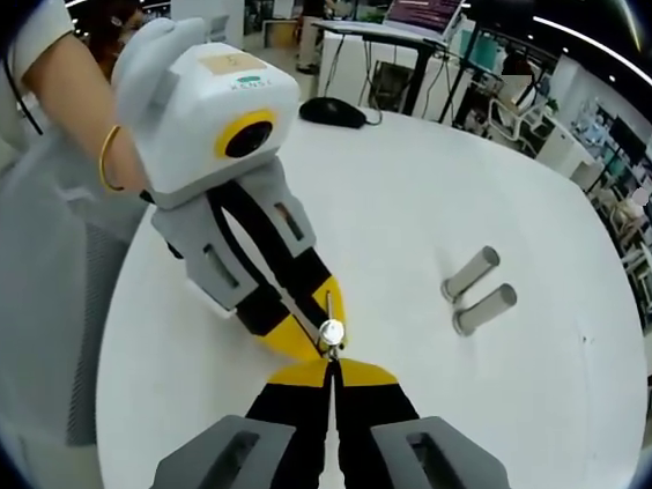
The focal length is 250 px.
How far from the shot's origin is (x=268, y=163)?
0.460 ft

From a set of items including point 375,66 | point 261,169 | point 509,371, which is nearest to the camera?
point 261,169

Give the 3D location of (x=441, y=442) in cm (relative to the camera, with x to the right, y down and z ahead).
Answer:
(2.9, 4.9, 4.1)

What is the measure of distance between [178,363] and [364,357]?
5.60 inches

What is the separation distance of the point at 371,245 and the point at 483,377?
16.6 centimetres

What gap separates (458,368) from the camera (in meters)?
0.166

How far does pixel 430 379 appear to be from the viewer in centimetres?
16.0

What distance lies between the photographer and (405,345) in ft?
0.576

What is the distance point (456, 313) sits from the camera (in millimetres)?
195

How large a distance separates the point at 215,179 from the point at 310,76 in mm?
3376

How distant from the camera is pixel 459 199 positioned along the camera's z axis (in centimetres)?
29.3

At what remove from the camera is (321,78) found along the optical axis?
1.662 meters

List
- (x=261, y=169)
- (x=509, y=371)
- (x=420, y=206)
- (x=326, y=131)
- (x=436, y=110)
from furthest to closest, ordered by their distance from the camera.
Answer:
(x=436, y=110), (x=326, y=131), (x=420, y=206), (x=509, y=371), (x=261, y=169)

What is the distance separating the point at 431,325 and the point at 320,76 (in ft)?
6.728

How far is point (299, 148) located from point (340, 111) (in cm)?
10.9

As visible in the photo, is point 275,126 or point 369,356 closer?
point 275,126

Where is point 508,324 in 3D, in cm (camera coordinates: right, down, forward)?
(18.9, 8.1, 19.2)

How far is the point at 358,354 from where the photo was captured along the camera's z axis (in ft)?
0.553

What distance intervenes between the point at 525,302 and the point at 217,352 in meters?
0.318

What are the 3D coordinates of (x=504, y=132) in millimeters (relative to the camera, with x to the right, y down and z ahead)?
(1550, -992, 1548)

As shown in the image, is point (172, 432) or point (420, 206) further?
point (420, 206)

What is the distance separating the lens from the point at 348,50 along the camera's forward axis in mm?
1399

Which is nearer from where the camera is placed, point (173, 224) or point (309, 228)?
point (173, 224)
